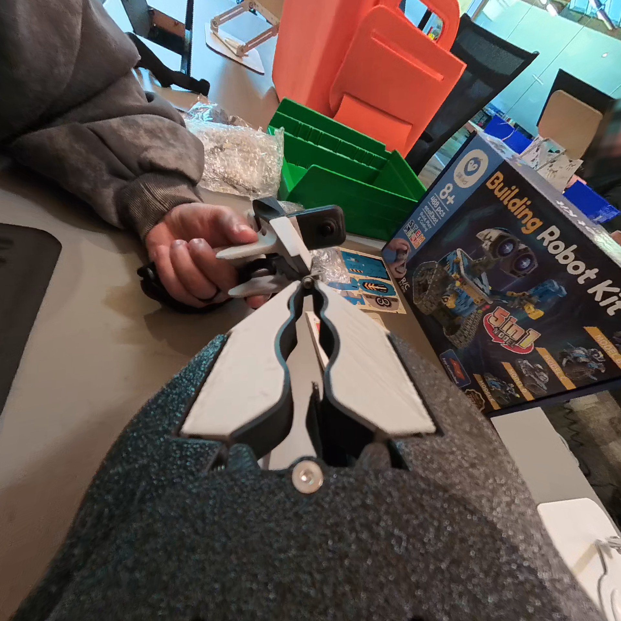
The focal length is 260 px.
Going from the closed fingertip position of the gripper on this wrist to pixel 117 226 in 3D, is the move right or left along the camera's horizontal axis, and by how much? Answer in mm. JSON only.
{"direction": "left", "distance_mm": 208}

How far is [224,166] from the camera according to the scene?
39.8cm

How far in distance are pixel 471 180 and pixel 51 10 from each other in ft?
1.48

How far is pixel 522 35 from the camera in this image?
352.2 centimetres

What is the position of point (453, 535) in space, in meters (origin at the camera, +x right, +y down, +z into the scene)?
(0.024, 0.038, 0.044)

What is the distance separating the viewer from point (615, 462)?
169.6 centimetres

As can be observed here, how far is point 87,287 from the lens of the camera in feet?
0.79

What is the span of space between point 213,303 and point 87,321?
10.3 cm

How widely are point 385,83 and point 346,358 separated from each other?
0.61 metres

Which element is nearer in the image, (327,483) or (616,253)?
(327,483)

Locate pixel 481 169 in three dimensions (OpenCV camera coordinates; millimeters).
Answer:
(221, -182, 336)

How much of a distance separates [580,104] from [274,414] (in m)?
2.12

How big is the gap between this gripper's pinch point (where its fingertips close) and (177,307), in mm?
176

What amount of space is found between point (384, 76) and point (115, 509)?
65.1 centimetres

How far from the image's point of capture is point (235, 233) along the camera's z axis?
19.3 cm

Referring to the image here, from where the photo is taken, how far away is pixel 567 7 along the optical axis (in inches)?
130.86

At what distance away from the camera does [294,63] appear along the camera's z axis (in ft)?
1.89

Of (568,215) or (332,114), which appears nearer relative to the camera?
(568,215)

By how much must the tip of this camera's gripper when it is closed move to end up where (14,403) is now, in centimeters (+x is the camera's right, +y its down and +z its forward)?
(-20.2, 7.9, 2.6)

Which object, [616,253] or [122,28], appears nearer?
[616,253]

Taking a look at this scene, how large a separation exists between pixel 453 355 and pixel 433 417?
36.5cm

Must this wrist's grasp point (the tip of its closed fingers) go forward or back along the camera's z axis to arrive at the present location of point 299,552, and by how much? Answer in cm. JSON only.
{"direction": "back", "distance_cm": 11.0}

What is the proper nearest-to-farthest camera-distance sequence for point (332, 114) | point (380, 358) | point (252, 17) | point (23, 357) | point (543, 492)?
point (380, 358) < point (23, 357) < point (543, 492) < point (332, 114) < point (252, 17)

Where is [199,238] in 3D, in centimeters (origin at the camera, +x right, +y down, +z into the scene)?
(-10.3, -6.7, 24.1)

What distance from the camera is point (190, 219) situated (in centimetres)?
24.1

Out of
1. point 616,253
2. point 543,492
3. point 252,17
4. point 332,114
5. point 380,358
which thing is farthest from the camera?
point 252,17

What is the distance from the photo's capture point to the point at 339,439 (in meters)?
0.07
